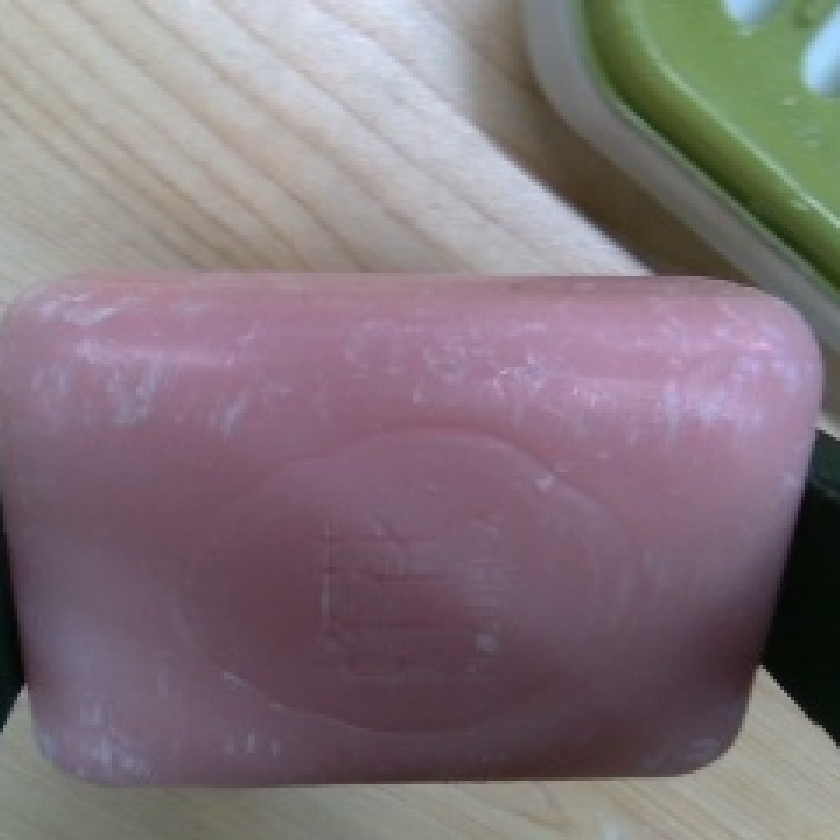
Give me the width of the pink soap, please.
[A] 4.7 centimeters [B] 8.4 centimeters
-> A
Estimate the physical length of the pink soap from the picture.
[A] 6.9 centimeters [B] 3.6 centimeters
-> A
